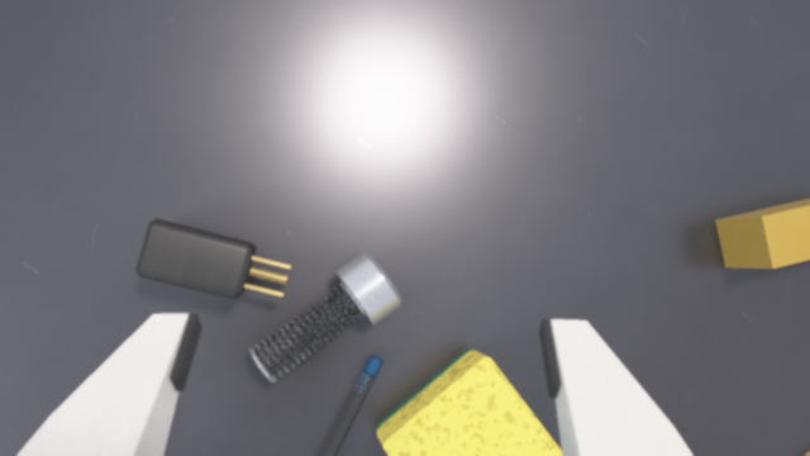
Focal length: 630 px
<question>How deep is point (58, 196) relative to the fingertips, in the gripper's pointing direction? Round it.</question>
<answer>13 centimetres.</answer>
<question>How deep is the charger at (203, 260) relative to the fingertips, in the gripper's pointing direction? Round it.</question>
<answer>9 centimetres.</answer>
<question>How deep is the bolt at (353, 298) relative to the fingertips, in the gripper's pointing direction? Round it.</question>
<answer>9 centimetres.</answer>
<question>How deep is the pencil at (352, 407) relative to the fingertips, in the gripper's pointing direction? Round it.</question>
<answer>7 centimetres.</answer>
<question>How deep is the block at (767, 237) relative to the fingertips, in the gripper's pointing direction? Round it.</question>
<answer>14 centimetres.</answer>
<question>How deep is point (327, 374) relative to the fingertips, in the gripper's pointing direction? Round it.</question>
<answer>8 centimetres.</answer>
